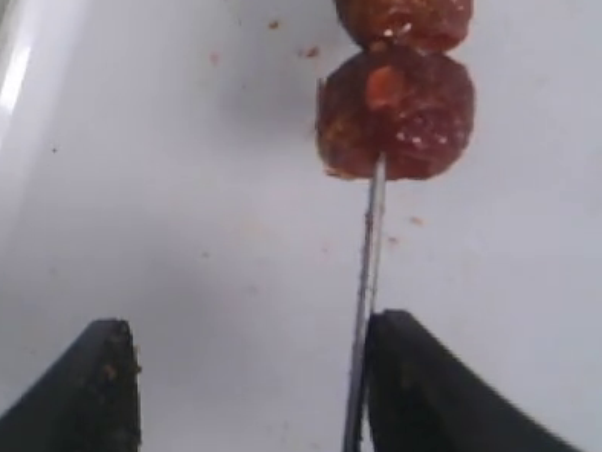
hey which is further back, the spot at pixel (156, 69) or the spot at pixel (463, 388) The spot at pixel (156, 69) lies farther out.
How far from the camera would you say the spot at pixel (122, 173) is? Somewhere near 188mm.
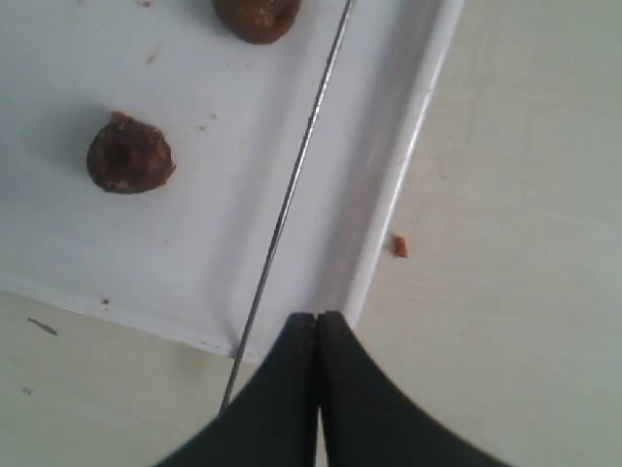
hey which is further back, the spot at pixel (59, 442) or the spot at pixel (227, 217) The spot at pixel (59, 442) lies farther out.
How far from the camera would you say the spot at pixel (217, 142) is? Somewhere near 182mm.
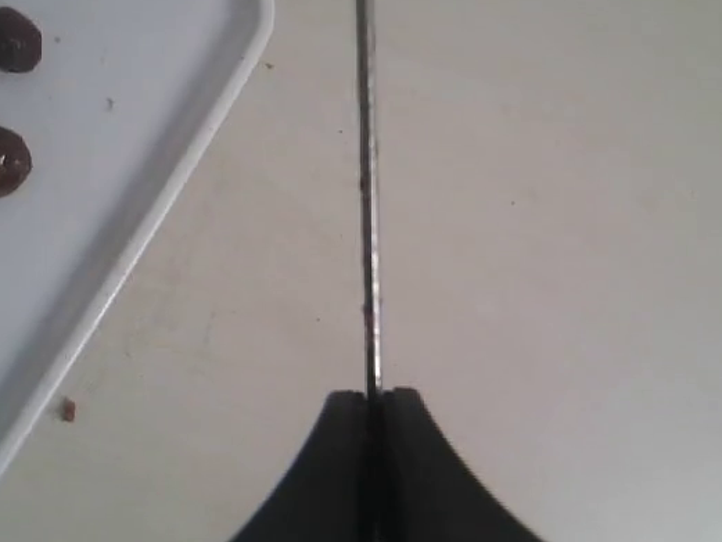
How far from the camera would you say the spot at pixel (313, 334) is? Somewhere near 300mm.
